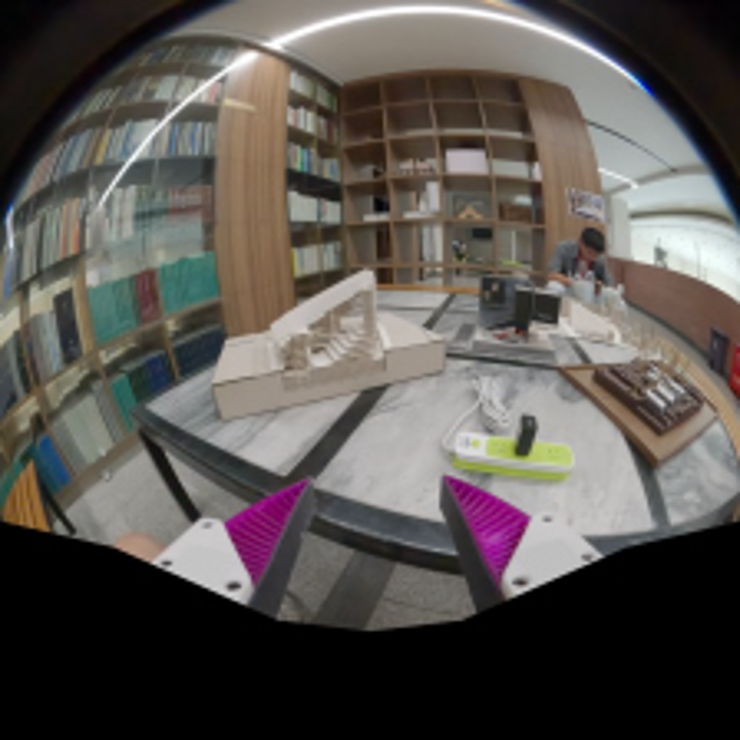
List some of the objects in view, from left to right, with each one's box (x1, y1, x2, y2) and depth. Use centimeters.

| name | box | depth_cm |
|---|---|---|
| book | [135, 271, 159, 324] | 112.4 |
| white architectural model | [211, 271, 446, 420] | 66.7 |
| wooden bookshelf | [287, 66, 347, 297] | 265.4 |
| white coiled cable | [443, 377, 512, 453] | 47.7 |
| green white power strip | [453, 433, 575, 479] | 39.9 |
| black plug adapter | [515, 413, 538, 456] | 35.6 |
| white architectural model | [558, 297, 621, 344] | 107.6 |

